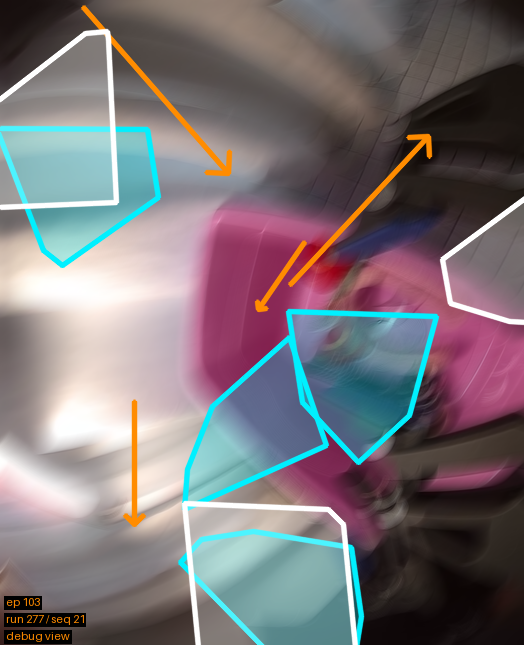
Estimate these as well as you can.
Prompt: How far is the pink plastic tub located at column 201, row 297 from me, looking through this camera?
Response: 292 millimetres

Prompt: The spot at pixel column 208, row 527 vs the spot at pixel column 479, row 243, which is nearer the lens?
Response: the spot at pixel column 479, row 243

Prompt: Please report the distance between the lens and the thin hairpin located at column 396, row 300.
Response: 302 millimetres

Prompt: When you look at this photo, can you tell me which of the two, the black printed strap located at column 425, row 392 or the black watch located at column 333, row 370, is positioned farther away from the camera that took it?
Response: the black watch

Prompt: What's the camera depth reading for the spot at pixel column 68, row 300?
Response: 195 millimetres

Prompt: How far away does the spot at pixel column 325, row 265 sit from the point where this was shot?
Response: 271 millimetres

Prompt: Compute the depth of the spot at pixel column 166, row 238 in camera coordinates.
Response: 224 millimetres

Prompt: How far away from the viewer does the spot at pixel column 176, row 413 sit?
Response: 316 millimetres

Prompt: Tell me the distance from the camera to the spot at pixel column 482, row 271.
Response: 217 millimetres

